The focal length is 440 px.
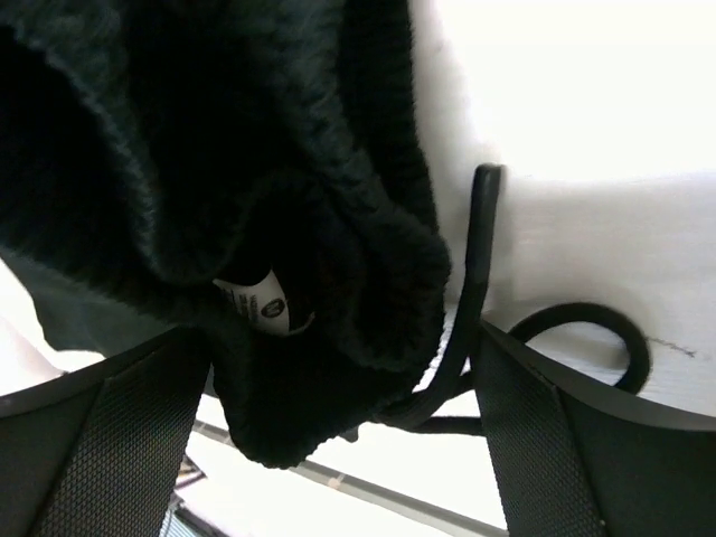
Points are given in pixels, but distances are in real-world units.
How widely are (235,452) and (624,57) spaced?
44.4cm

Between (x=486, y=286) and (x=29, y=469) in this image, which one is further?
(x=486, y=286)

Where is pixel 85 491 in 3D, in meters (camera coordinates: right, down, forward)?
(-0.049, 0.039, 0.078)

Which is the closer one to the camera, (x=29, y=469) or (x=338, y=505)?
(x=29, y=469)

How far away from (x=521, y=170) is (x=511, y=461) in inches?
2.79

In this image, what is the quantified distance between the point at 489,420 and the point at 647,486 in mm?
66

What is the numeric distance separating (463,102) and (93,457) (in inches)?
4.29

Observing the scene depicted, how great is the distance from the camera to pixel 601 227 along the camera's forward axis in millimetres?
106

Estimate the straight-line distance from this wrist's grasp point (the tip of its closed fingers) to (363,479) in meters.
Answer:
0.197

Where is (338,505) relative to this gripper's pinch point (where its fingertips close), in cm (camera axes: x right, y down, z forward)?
(-1.0, 16.9, 20.3)

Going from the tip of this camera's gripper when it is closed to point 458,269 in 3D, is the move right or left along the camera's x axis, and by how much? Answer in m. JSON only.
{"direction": "right", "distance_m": 0.038}

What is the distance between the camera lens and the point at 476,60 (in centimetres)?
9.8

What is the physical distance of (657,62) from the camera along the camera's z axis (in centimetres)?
8.2

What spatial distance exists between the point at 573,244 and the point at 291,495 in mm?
391

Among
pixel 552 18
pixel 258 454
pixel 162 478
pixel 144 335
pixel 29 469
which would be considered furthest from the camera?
pixel 144 335

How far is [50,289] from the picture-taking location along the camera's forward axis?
0.388 metres

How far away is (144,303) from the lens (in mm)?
96

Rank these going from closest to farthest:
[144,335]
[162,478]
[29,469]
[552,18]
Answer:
1. [29,469]
2. [552,18]
3. [162,478]
4. [144,335]

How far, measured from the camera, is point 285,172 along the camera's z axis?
109mm

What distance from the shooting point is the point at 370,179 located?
10.1cm

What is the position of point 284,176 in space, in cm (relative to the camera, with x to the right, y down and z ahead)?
(-1.8, -2.5, 10.9)

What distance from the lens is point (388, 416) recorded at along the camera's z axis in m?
0.152

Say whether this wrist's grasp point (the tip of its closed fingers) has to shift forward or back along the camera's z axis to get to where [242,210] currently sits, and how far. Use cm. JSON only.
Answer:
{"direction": "back", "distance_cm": 4.4}

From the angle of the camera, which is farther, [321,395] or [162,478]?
[321,395]

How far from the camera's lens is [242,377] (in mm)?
126

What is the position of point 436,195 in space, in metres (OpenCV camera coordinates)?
(0.023, -0.023, 0.126)

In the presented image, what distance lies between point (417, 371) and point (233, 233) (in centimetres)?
6.9
